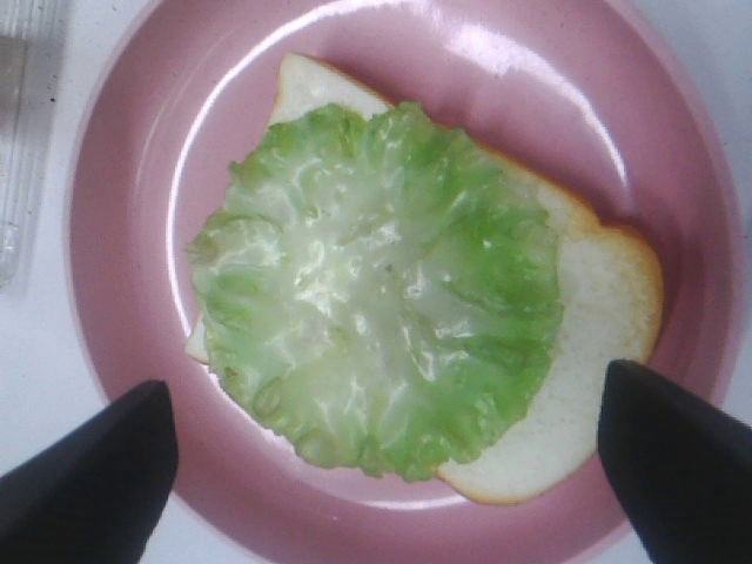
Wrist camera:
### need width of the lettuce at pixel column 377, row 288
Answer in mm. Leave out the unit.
112

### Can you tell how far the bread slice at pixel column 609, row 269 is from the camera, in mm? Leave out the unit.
158

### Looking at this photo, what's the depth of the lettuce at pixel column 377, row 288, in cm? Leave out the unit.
17.2

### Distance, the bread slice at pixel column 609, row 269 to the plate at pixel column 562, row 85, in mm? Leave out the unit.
55

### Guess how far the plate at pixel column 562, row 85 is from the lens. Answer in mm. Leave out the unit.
170

